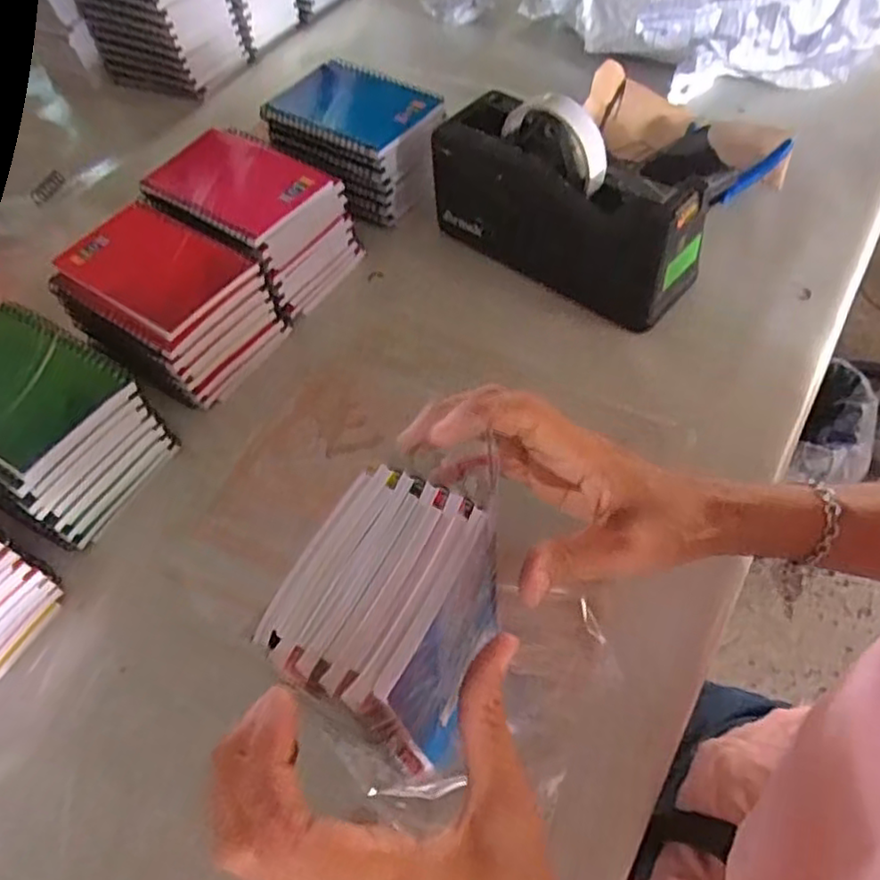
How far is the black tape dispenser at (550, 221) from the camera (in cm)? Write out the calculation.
Endpoints: (432, 153), (698, 269)
Physical size ≈ 21.6 cm
Size in the image = √((698 - 432)² + (269 - 153)²) = 290 px
Focal length ≈ 670 px
Distance = focal length × physical size / size in the image = 670 × 21.6 / 290 = 49.9 cm
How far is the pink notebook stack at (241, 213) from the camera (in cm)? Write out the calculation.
Endpoints: (189, 144), (345, 278)
Physical size ≈ 16.3 cm
Size in the image = √((345 - 189)² + (278 - 144)²) = 206 px
Distance = focal length × physical size / size in the image = 670 × 16.3 / 206 = 53.0 cm
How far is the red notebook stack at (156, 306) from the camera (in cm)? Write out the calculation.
Endpoints: (87, 233), (258, 367)
Physical size ≈ 15.8 cm
Size in the image = √((258 - 87)² + (367 - 233)²) = 217 px
Distance = focal length × physical size / size in the image = 670 × 15.8 / 217 = 48.8 cm
